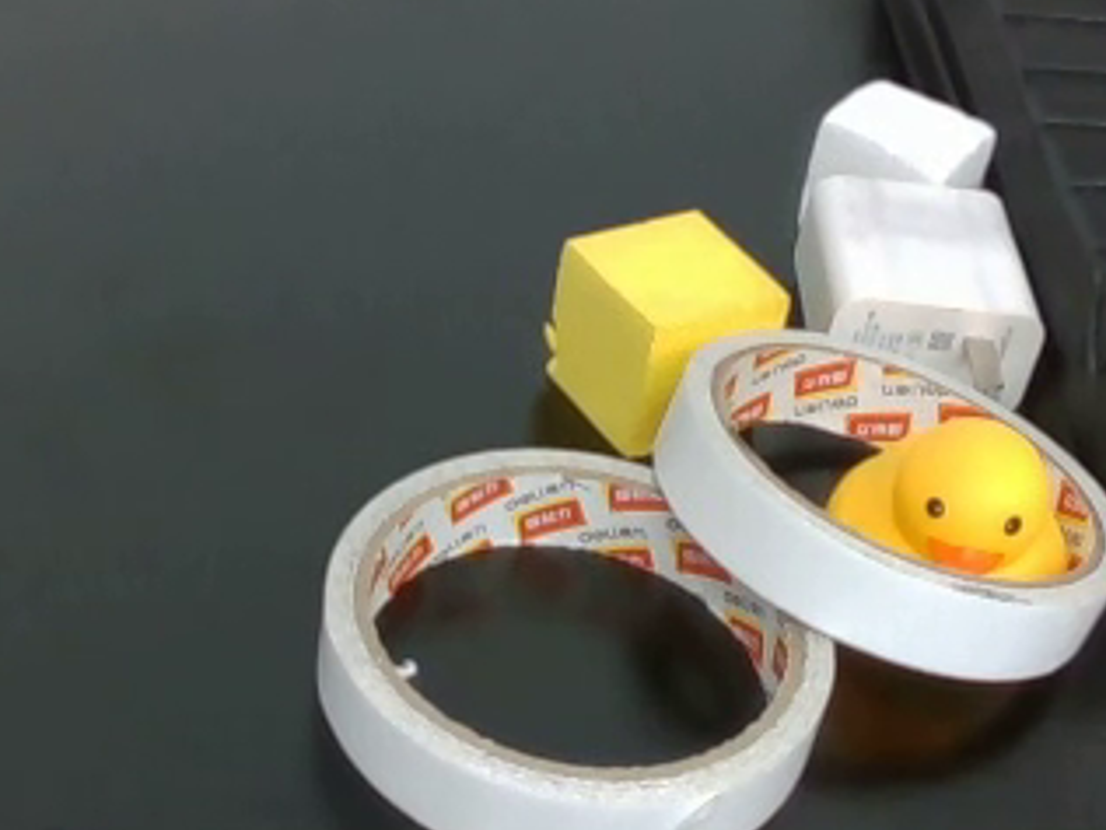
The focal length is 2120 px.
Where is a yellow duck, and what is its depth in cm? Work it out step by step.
Position in the image: (953, 499)
Opposite edges: (865, 459), (1058, 523)
Apparent span = √((1058 - 865)² + (523 - 459)²) = 203 px
Actual span ≈ 4.0 cm
Depth = focal length × actual span / apparent span = 2120 × 4.0 / 203 = 41.8 cm
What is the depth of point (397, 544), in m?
0.398
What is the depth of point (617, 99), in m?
0.571
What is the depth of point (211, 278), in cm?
48.1
